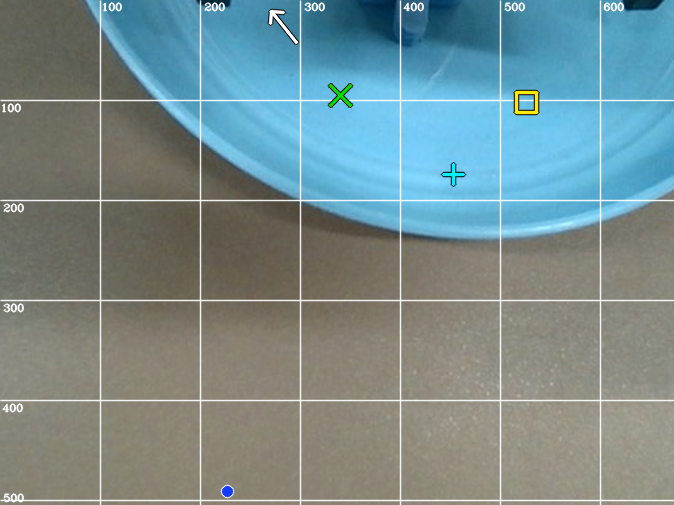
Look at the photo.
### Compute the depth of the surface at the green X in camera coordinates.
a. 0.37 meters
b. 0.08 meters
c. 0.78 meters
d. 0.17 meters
d

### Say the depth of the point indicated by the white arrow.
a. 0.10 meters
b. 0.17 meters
b

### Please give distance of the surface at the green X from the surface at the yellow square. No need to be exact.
0.05 meters

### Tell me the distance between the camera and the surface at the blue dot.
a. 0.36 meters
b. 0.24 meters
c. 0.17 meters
c

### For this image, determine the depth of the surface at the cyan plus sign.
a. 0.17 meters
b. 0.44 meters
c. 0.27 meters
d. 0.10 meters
a

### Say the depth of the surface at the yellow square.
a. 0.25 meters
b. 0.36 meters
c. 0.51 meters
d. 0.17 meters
d

